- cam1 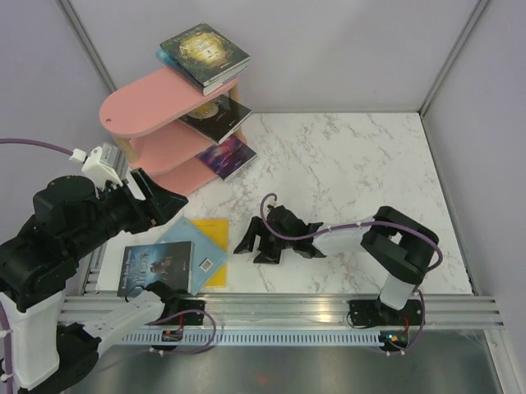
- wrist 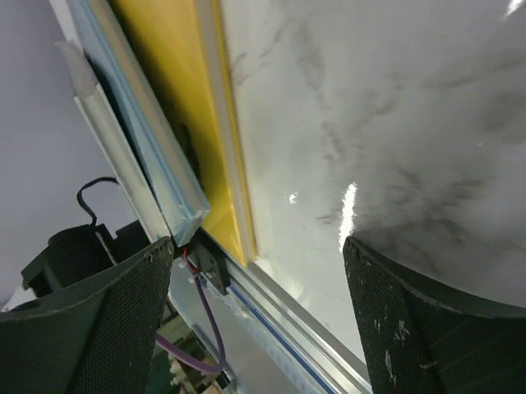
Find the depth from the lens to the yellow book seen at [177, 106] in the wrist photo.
7.8 in
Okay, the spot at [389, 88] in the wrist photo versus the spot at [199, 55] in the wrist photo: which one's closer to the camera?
The spot at [389, 88] in the wrist photo
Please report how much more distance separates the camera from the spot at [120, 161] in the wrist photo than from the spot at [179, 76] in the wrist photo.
3.1 in
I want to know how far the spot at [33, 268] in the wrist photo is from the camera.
12.1 in
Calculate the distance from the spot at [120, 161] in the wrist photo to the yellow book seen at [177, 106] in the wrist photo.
3.4 in
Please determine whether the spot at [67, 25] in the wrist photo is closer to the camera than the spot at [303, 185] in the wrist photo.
No
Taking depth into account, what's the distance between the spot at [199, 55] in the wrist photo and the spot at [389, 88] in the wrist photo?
3.6 in
